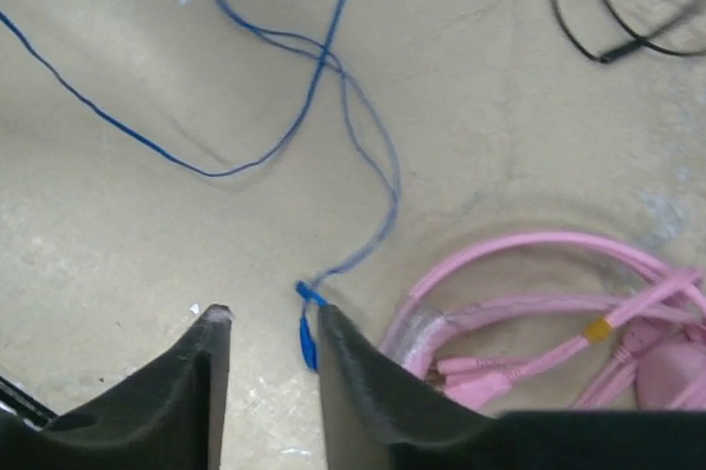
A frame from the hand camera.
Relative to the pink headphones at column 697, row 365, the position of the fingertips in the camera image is higher.
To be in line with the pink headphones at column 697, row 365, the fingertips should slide 18.5 centimeters right.
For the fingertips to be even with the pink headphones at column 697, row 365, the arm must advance 3.2 centimeters.
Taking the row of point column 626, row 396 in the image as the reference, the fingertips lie above it.
